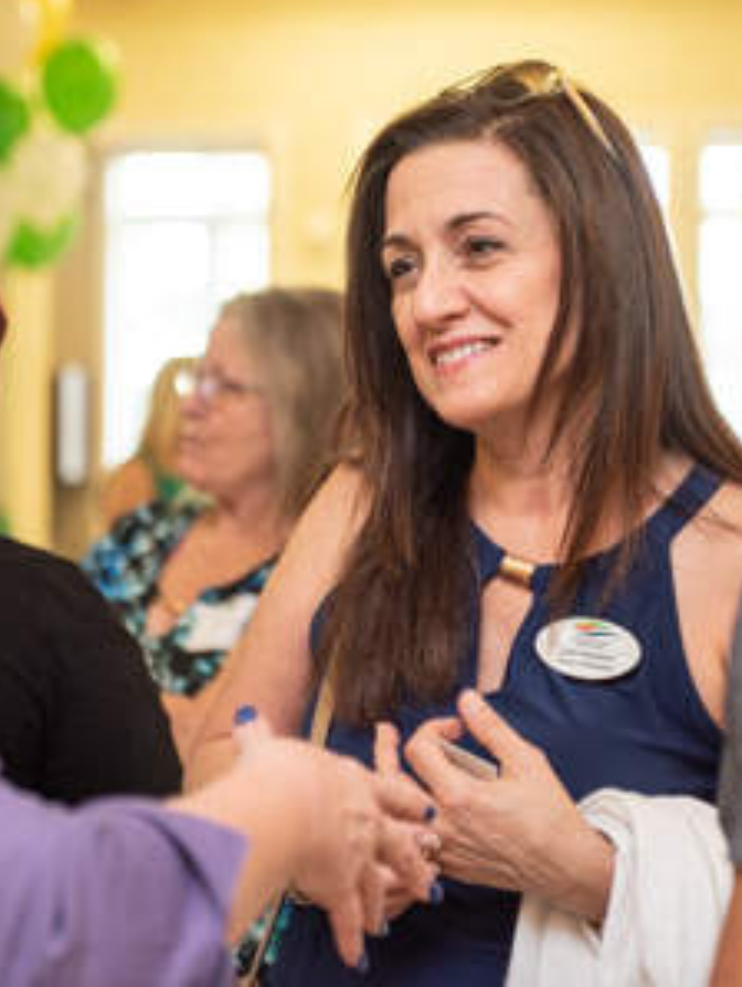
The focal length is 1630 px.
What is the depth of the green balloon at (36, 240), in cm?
705.5
